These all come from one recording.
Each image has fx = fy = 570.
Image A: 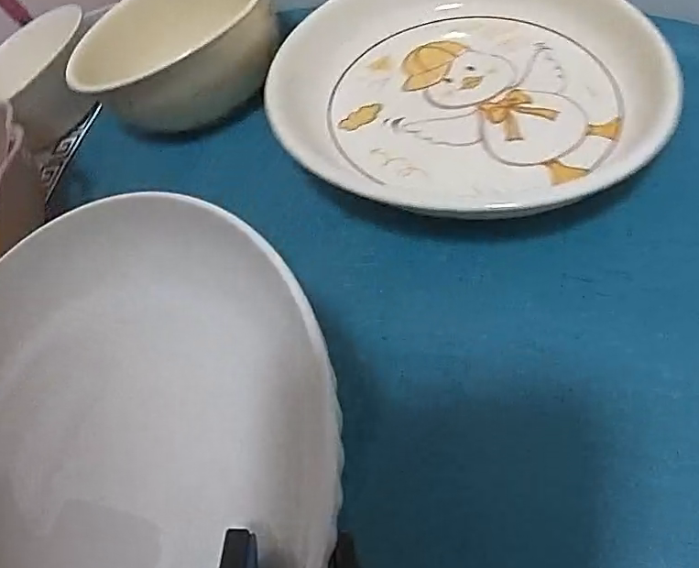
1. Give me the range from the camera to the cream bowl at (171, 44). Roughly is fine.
26 centimetres
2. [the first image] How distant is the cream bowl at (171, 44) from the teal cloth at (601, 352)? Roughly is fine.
24 centimetres
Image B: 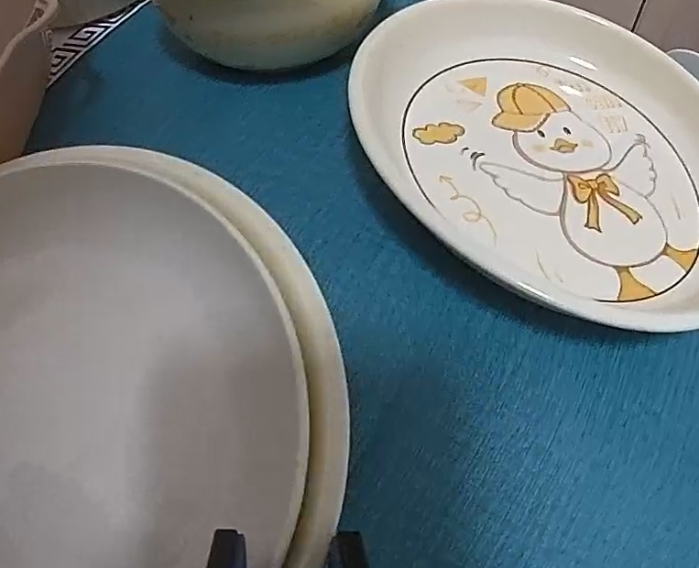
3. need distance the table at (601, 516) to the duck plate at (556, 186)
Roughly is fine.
11 centimetres
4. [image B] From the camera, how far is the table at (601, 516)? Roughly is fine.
13 centimetres
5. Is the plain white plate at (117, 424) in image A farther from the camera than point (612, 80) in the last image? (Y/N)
N
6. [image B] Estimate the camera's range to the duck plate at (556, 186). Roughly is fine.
18 centimetres
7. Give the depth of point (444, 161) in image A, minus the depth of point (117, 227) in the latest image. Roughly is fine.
4 centimetres
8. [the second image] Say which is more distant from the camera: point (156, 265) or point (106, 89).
point (106, 89)
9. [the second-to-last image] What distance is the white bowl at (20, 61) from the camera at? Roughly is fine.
31 centimetres
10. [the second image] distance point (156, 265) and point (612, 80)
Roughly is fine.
19 centimetres
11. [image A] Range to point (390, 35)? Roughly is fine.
24 centimetres
